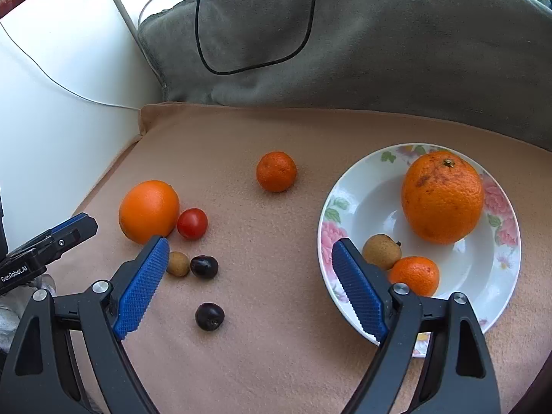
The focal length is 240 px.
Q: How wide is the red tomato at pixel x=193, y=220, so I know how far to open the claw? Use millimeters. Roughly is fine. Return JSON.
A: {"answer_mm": 32}
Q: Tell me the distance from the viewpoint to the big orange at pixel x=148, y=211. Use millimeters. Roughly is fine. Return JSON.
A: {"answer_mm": 222}
